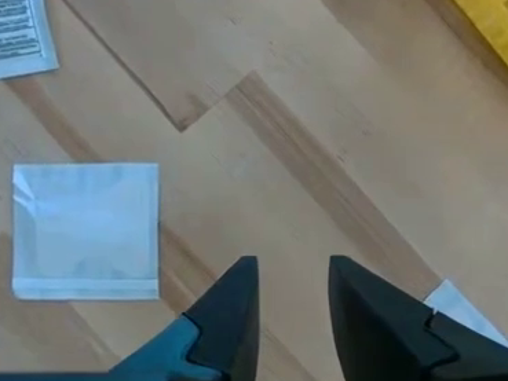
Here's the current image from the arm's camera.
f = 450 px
- Depth of the plain white packet located at (84,204) from the viewer? Answer in inches. Round it. Say it as you would aloud.
- Eight inches.
